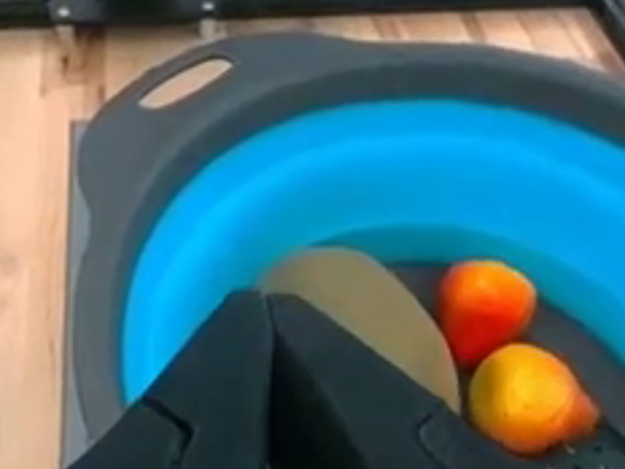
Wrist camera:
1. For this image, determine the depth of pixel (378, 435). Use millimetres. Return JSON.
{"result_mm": 71}
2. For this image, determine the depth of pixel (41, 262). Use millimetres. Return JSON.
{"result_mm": 491}
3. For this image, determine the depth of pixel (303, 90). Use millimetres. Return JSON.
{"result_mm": 264}
